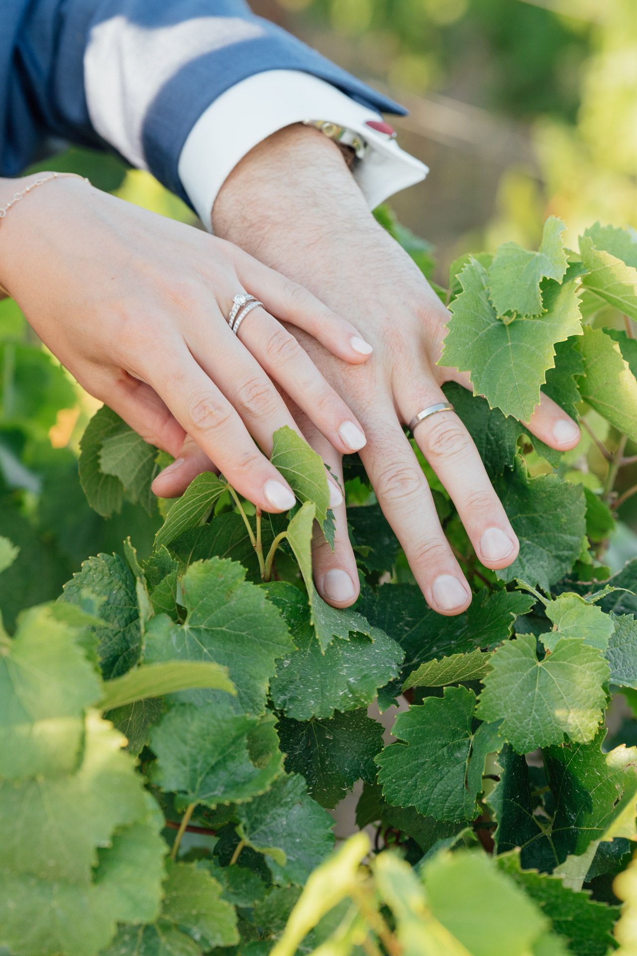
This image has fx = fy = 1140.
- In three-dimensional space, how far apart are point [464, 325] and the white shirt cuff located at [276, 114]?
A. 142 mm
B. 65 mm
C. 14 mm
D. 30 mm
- A
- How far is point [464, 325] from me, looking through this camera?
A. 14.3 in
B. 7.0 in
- A
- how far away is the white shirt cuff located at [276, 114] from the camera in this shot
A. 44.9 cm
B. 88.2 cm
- A
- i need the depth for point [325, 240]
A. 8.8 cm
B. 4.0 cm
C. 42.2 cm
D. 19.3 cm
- C
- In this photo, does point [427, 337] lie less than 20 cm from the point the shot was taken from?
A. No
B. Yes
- A
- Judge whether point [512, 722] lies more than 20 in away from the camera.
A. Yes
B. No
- B
